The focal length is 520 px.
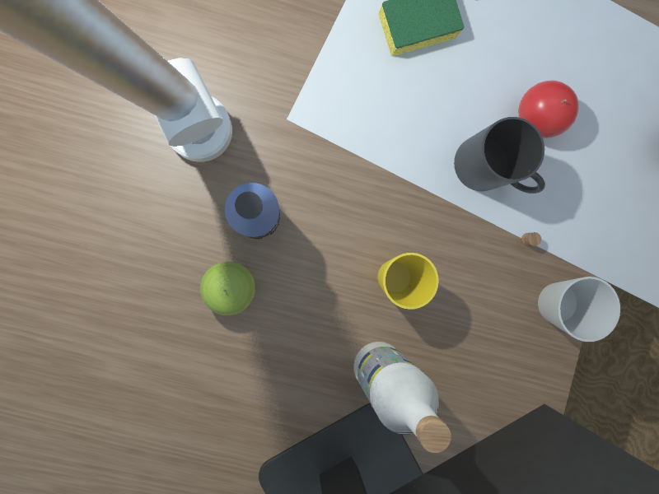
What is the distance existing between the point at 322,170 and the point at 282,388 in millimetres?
334

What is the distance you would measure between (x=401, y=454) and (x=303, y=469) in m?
0.149

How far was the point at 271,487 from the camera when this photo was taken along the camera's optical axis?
0.765 metres

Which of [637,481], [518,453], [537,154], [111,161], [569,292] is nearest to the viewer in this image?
[637,481]

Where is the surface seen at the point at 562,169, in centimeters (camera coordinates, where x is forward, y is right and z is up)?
(81.8, 36.7, 12.3)

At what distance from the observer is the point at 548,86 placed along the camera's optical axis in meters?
0.746

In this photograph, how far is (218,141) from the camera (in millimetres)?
738

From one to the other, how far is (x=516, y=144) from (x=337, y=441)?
1.687 feet

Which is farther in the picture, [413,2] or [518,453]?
[413,2]

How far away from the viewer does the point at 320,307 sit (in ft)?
2.570

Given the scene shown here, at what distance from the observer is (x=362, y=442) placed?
2.549 feet

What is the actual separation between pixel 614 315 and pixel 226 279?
55.1 centimetres

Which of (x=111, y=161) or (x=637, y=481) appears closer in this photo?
(x=637, y=481)

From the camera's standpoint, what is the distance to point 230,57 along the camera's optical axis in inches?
30.51

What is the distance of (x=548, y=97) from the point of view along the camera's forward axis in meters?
0.740

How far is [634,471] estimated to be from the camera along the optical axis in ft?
1.633

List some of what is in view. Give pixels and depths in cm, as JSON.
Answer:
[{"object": "cylinder", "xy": [531, 239], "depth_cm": 78.8}, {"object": "cup", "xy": [408, 280], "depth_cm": 79.1}, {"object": "sponge", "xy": [418, 23], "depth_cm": 76.2}, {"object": "bottle", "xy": [401, 395], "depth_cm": 56.9}]

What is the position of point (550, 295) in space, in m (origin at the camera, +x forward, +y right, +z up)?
(0.767, 0.327, -0.071)
